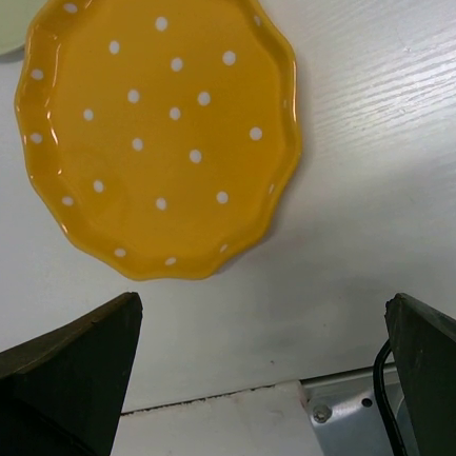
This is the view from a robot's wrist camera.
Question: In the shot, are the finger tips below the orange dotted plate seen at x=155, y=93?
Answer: Yes.

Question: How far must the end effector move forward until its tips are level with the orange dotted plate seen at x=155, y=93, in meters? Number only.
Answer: 0.15

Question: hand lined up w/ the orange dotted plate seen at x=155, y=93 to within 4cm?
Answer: No.

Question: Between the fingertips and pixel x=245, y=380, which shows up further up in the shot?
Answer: The fingertips.

